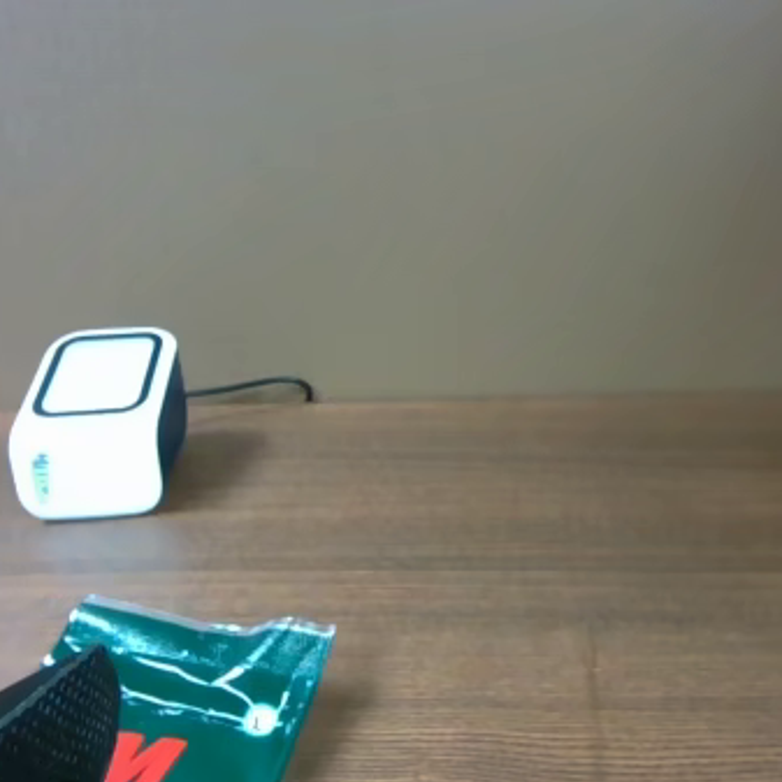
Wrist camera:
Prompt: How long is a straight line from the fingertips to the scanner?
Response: 43.3 cm

